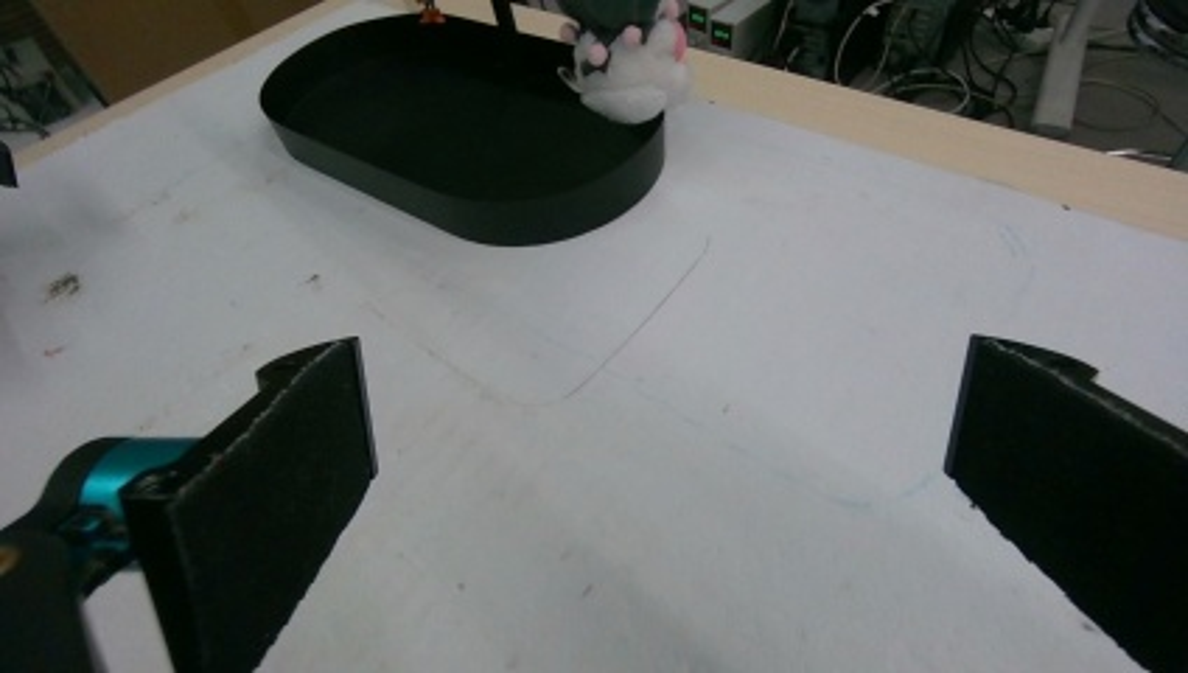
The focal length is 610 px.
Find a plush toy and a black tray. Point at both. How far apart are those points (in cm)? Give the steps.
Plush toy: pixel (629, 77), depth: about 32.6 cm
Black tray: pixel (430, 113), depth: about 42.0 cm
Difference in the image plane: about 13.3 cm
Depth difference = 42.0 - 32.6 = 9.4 cm
Total distance = sqrt(difference in the image plane^2 + depth difference^2) = sqrt(13.3^2 + 9.4^2) = 16.3 cm
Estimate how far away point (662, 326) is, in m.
0.276
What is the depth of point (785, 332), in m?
0.266
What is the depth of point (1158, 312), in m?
0.249
